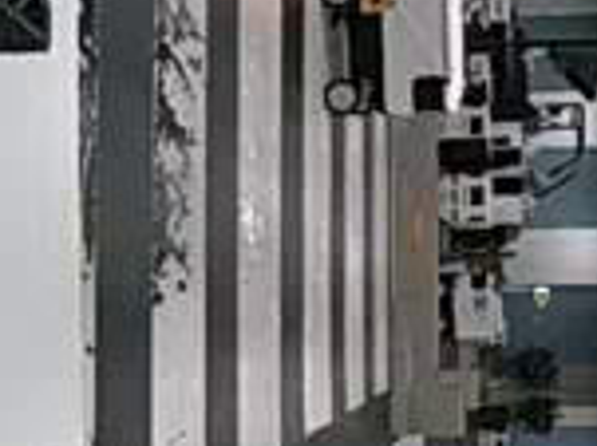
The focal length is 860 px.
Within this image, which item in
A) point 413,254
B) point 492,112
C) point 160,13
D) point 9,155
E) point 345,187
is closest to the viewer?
point 9,155

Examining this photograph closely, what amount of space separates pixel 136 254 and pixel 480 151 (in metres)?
7.133

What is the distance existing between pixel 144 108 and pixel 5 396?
79.02 inches

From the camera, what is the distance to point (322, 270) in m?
4.440

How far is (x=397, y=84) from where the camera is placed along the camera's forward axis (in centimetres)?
447.7

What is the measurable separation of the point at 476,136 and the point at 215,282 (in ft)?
21.478

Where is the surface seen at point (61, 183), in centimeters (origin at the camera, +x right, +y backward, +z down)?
(-15.7, -59.2, -2.5)

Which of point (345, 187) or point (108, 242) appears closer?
point (108, 242)

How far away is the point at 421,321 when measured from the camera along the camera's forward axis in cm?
731.7

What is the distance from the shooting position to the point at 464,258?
963.4cm

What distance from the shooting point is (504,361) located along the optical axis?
12.815 meters

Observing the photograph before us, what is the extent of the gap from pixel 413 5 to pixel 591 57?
7.819 ft

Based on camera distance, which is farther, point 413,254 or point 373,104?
point 413,254

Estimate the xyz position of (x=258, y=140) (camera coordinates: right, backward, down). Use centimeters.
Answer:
(-14.9, -347.2, -32.5)

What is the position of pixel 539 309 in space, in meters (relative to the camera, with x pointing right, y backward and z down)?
(3.633, -12.609, 1.309)

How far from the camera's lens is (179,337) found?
265.3 cm

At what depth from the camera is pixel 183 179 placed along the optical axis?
2743 mm

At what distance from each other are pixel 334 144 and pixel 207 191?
1965 millimetres

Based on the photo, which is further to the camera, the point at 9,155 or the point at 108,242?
the point at 108,242

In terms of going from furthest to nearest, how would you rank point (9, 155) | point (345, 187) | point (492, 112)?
point (492, 112)
point (345, 187)
point (9, 155)

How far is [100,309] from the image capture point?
2190 mm

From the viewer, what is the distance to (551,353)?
12.516m

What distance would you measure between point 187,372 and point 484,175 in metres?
6.791
